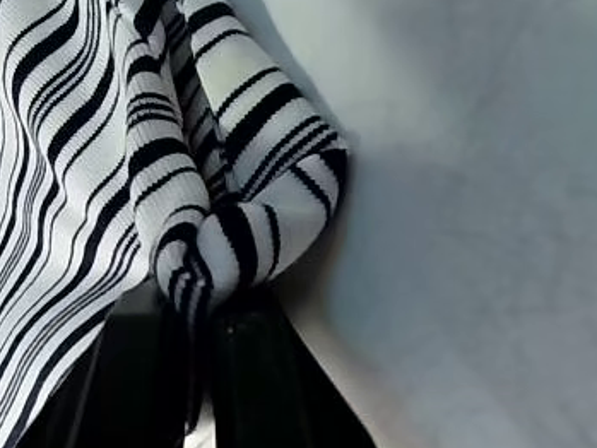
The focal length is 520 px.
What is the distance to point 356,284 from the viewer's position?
0.085 m

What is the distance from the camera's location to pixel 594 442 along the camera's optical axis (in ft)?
0.224

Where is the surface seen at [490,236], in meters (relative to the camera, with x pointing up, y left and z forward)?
(-0.002, -0.026, 0.077)

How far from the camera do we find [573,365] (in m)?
0.071

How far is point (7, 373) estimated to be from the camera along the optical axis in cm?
14.7

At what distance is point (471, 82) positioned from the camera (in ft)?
0.265

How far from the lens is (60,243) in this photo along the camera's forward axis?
13.5cm

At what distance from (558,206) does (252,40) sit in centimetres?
5.8

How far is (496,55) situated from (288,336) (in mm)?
49

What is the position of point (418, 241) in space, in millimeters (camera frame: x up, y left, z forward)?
(-3, -18, 82)

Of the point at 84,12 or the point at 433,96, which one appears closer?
the point at 433,96

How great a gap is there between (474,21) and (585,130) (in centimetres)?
2.2

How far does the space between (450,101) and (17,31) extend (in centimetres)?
12.9

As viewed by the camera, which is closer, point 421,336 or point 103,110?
point 421,336

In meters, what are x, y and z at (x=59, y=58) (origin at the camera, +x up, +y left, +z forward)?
(0.045, 0.065, 0.136)

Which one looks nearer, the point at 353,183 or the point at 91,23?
the point at 353,183

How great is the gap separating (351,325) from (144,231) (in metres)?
0.039

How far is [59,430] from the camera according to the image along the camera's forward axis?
0.055 metres

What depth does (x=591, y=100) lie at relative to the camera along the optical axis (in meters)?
0.073

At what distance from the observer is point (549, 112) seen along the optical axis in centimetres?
7.5

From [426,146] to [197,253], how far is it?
3.8cm
